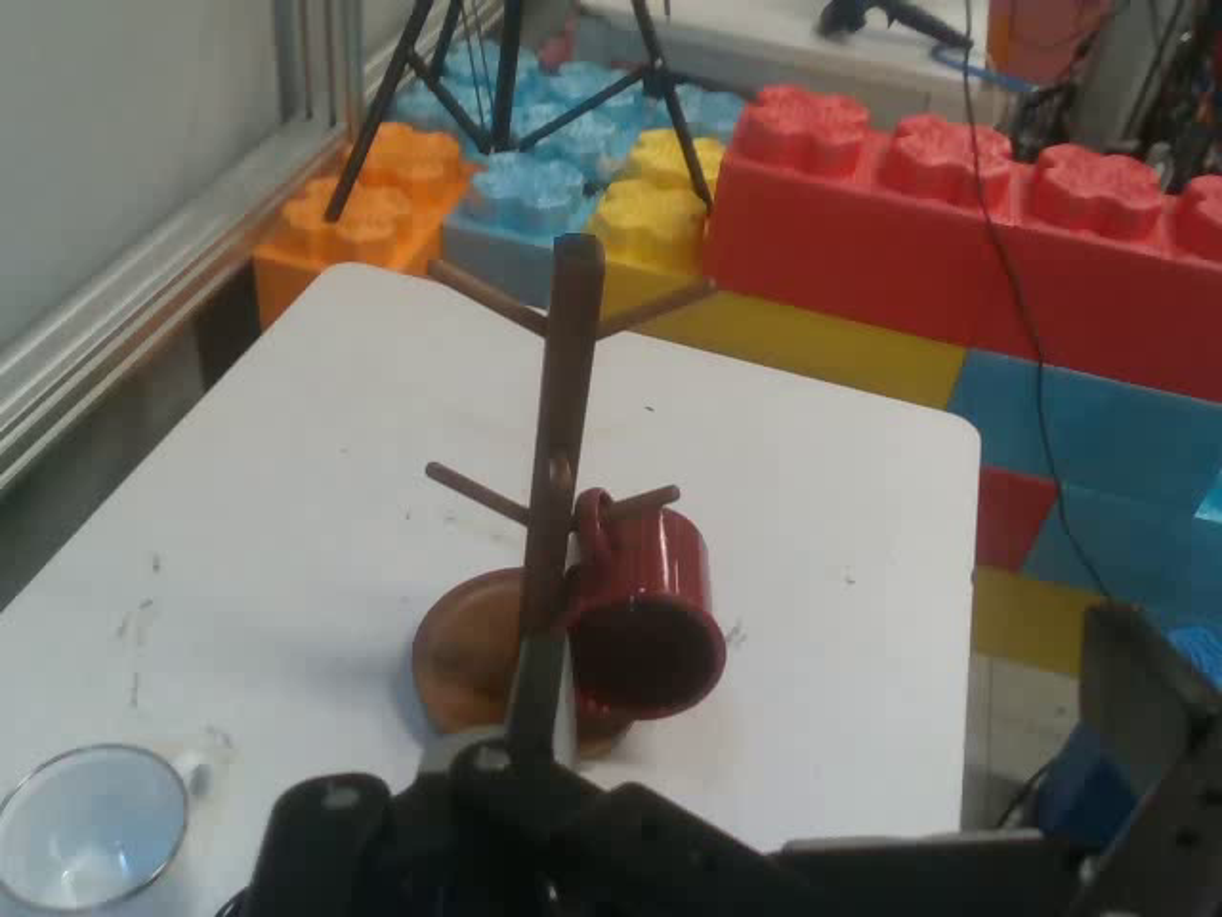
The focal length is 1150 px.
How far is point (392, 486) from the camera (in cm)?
84.3
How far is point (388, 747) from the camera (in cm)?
68.2
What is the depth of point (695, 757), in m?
0.701
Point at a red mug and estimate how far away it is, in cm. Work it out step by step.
Pixel: (646, 640)
Endpoints: (569, 604), (711, 604)
Size in the image = 711 - 569 = 142 px
Real size ~ 7.8 cm
Distance from the camera = focal length * real size / size in the image = 1150 * 7.8 / 142 = 63.2 cm
